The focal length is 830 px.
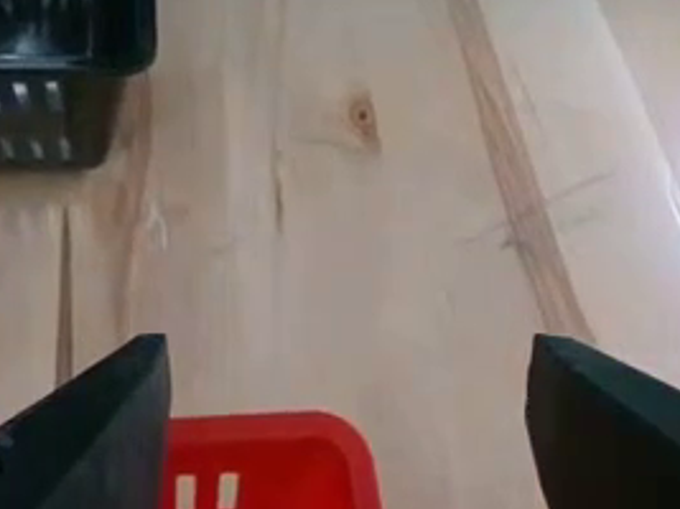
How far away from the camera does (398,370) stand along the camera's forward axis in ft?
0.668

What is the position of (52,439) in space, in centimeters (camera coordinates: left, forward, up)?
(2.6, 7.3, -1.7)

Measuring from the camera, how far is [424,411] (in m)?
0.199

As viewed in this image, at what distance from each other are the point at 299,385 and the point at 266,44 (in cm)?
11.2

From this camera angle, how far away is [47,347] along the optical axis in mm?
190

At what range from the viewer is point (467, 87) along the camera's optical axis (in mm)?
259

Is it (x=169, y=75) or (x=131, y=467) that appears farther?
(x=169, y=75)

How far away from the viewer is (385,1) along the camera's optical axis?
10.79 inches

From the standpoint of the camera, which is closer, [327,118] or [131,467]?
[131,467]

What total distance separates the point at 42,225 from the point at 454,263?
108mm

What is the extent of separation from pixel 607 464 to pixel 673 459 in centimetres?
1.2

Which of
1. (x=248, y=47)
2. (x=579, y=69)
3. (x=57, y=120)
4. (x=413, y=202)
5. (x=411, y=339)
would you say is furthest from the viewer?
(x=579, y=69)

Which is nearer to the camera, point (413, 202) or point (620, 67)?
point (413, 202)

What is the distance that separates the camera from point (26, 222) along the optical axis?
0.677 ft

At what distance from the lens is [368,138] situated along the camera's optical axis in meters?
0.241

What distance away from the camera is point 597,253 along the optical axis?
0.233 metres

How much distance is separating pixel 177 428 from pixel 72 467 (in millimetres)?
64

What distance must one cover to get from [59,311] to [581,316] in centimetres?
13.3

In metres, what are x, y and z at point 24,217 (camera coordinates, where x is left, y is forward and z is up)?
(0.081, 0.207, 0.010)

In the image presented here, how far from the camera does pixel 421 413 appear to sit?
0.199 metres

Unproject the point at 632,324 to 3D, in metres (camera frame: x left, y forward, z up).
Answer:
(-0.076, 0.223, -0.018)

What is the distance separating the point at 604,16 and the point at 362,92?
0.098 metres

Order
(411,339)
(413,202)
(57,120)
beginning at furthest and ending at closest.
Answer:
1. (413,202)
2. (411,339)
3. (57,120)
